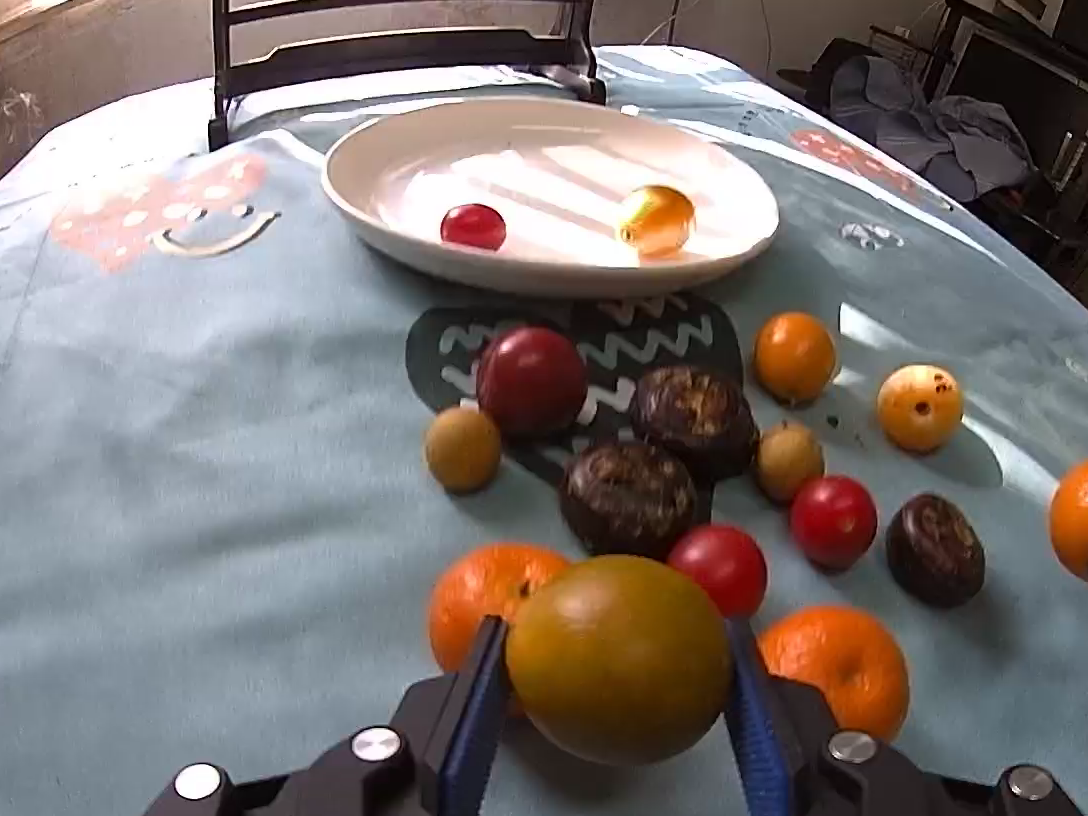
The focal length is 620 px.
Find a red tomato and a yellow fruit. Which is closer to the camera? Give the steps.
Red tomato: pixel (720, 557), depth: about 16.7 cm
Yellow fruit: pixel (620, 666), depth: about 9.7 cm
Depths: 9.7 < 16.7
Closer: yellow fruit
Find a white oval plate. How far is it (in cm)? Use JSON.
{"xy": [553, 165], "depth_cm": 36.9}
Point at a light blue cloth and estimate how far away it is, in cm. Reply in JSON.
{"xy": [142, 517], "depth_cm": 16.2}
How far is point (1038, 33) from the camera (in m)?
0.919
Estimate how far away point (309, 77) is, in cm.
41.3
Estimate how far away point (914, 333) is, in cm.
31.3
